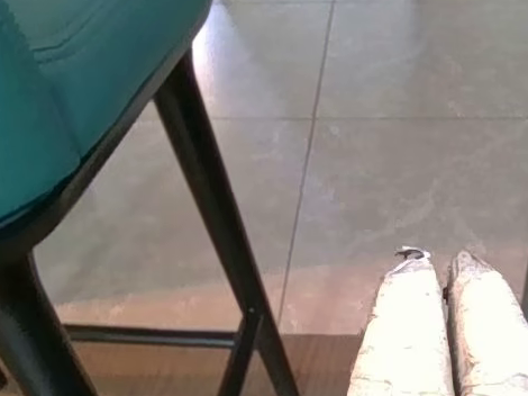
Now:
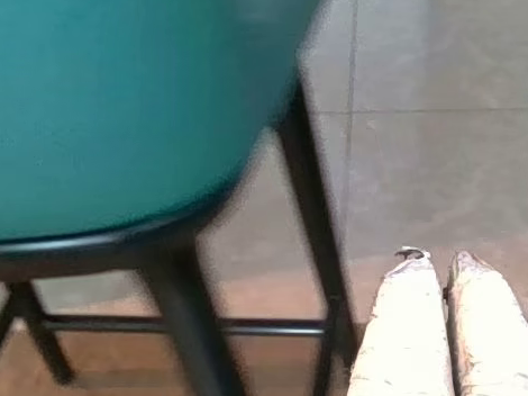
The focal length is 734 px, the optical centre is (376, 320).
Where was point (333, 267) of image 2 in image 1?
[250, 279]
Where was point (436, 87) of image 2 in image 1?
[402, 94]
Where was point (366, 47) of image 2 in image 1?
[337, 53]
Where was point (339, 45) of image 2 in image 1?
[310, 50]
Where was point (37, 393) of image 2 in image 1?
out of view
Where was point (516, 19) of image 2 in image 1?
[491, 27]
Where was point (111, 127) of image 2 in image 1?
out of view
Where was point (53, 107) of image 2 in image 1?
out of view
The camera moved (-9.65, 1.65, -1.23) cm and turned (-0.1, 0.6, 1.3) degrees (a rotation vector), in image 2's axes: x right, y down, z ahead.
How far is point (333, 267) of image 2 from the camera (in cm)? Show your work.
In image 1: (250, 279)
Lens distortion: small
With the camera's turn undone = (250, 279) rotated by (0.1, -0.6, -1.3) degrees = (241, 281)
Shift in x = 241 - 333 = -92 px
Pixels from centre = 241 - 376 = -135 px
Depth = (focal length * move right - pixels from centre * move ahead) / shift = (734 * (-9.65) - (-135) * (-1.23)) / (-92) = (-7083.1 - 166.05) / (-92) = -7249.15 / (-92) = 78.8 cm
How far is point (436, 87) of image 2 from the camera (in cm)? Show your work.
In image 1: (402, 94)
Lens distortion: small
With the camera's turn undone = (402, 94) rotated by (0.1, -0.6, -1.3) degrees = (389, 92)
Shift in x = 389 - 436 = -47 px
Pixels from centre = 389 - 376 = 13 px
Depth = (focal length * move right - pixels from centre * move ahead) / shift = (734 * (-9.65) - 13 * (-1.23)) / (-47) = (-7083.1 - (-15.99)) / (-47) = -7067.11 / (-47) = 150.4 cm
